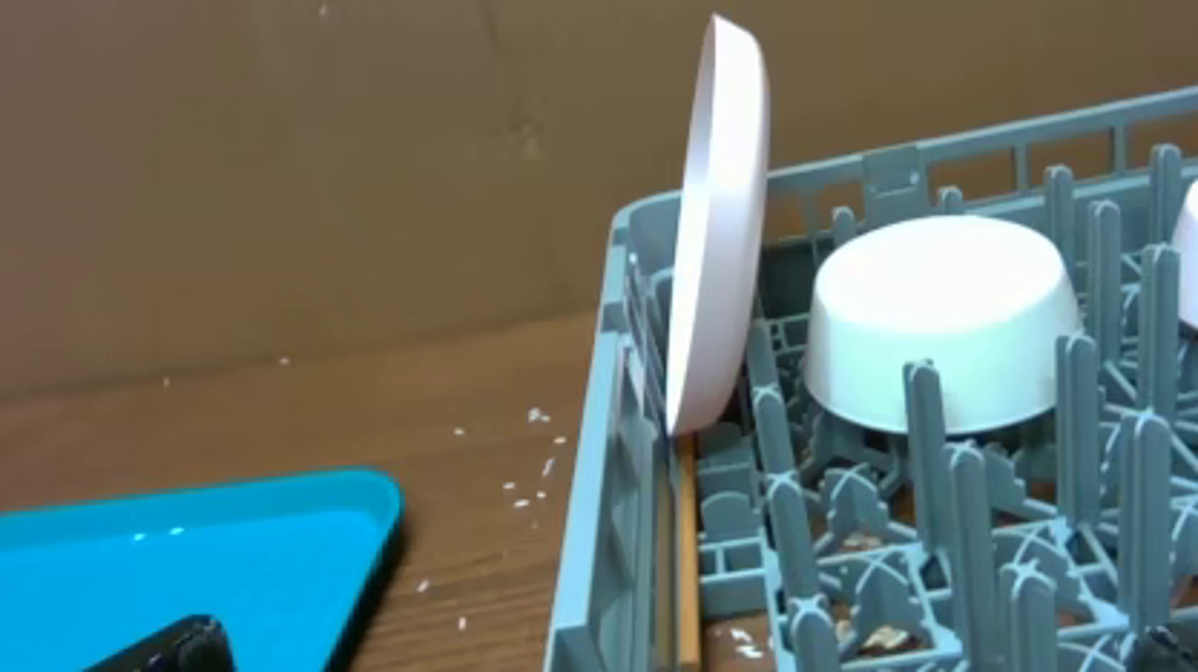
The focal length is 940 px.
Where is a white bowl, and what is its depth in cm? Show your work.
Position in the image: (946, 291)
Edge pixels: (811, 324), (1078, 324)
Apparent size = 1078 − 811 = 267 px
Actual size ≈ 10.1 cm
Distance from the camera = focal length × actual size / apparent size = 940 × 10.1 / 267 = 35.6 cm
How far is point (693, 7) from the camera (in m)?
0.557
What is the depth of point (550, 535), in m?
0.427
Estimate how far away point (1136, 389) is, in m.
0.409
